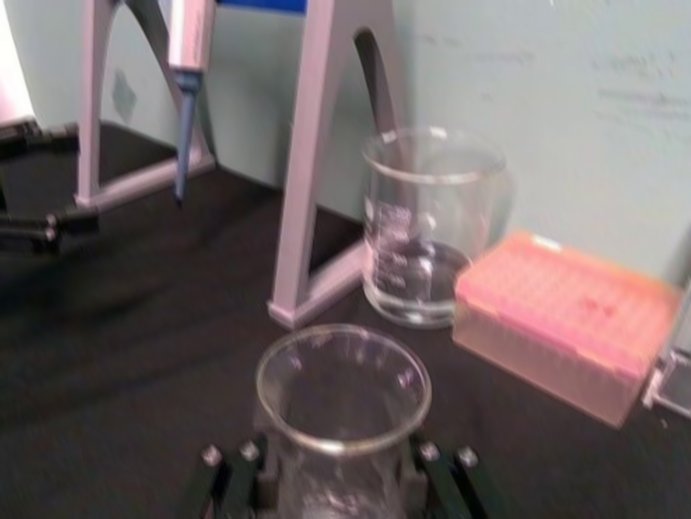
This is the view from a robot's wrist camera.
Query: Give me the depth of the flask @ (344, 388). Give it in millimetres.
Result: Close to 166 mm.
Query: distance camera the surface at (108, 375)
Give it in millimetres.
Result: 348 mm.
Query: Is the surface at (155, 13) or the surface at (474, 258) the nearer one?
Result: The surface at (474, 258), by the look of it.
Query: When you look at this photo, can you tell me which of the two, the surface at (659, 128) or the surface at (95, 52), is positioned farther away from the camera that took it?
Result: I think the surface at (95, 52).
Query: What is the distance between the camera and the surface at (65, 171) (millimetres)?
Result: Its depth is about 619 mm.
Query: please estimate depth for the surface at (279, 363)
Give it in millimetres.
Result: It's 159 mm away.
